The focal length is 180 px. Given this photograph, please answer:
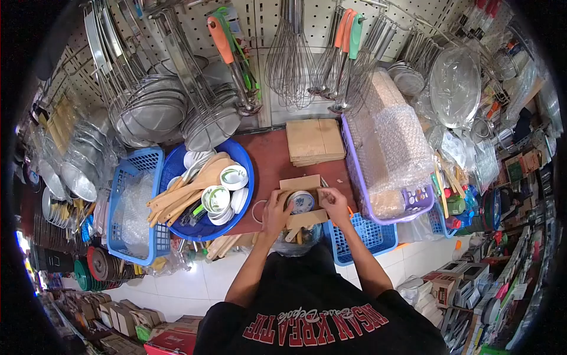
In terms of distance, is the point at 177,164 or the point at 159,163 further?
the point at 177,164

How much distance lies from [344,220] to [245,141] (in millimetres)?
495

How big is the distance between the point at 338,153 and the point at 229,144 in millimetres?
399

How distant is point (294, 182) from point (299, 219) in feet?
0.364

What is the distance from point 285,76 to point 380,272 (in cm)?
60.7

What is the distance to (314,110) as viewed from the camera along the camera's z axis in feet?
2.533

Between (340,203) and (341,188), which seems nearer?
(340,203)

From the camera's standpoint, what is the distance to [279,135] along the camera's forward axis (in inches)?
28.90

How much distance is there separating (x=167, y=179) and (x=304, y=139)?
1.709ft

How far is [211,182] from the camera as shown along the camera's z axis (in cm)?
53.7

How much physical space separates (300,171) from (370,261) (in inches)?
16.27

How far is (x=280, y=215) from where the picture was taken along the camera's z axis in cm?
51.1

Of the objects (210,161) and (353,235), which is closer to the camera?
(353,235)

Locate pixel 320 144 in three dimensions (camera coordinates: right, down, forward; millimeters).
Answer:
(108, -125, 658)

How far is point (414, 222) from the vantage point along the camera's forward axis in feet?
3.030

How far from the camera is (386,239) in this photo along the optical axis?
992 millimetres

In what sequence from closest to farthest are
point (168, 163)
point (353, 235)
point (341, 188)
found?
point (353, 235) → point (168, 163) → point (341, 188)

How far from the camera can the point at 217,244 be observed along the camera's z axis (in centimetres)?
86.8

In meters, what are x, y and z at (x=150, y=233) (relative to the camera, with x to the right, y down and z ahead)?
(-0.428, 0.166, 0.415)

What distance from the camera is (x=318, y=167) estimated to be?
2.307 ft

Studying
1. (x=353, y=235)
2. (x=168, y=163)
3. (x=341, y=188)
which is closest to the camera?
(x=353, y=235)

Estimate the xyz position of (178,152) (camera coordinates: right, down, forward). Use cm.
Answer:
(-39.6, -9.2, 54.5)

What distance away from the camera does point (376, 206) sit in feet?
1.791
